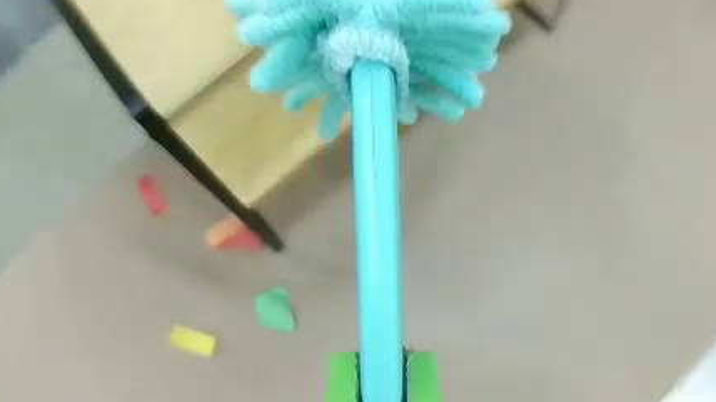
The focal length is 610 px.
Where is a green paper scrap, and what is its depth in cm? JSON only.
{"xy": [274, 304], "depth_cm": 61.0}
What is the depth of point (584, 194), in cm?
62.1
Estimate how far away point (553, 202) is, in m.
0.621
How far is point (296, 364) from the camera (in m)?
0.597
